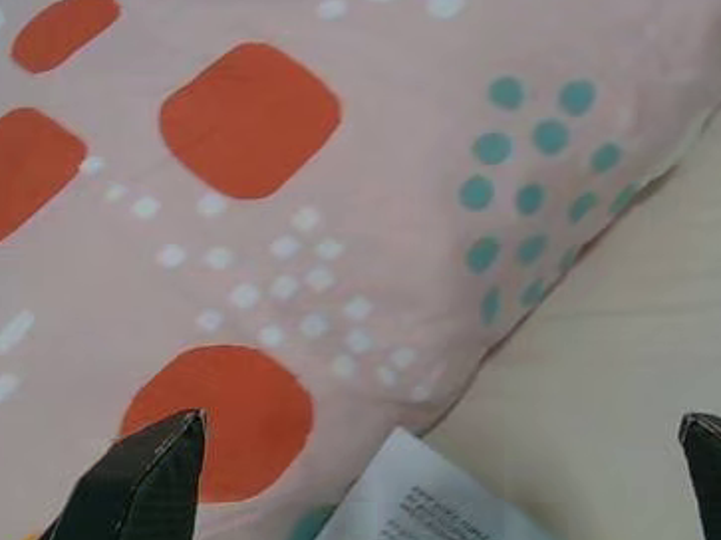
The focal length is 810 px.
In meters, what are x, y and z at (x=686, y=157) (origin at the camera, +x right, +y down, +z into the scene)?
(0.161, -0.055, 0.399)

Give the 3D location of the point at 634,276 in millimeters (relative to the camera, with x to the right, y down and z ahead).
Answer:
(126, 3, 369)

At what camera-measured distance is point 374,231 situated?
292mm

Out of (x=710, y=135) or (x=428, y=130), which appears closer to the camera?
(x=428, y=130)

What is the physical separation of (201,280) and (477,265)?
4.04 inches

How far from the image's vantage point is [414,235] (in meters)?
0.30

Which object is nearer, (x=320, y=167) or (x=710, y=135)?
(x=320, y=167)

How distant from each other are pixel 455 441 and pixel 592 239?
0.12 meters

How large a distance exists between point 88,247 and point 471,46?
159 mm

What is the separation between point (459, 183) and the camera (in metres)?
0.30

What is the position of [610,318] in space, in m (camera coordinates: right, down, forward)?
(0.113, 0.022, 0.360)

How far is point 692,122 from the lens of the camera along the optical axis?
35.8cm

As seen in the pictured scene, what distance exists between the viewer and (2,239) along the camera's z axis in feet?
0.97

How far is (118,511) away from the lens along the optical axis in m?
0.08

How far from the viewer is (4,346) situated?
27.5 cm

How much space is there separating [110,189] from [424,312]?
0.12 metres

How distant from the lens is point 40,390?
0.881ft

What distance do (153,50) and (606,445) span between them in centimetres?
24.2

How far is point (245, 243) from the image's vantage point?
0.940ft

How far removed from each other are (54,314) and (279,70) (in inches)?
4.76
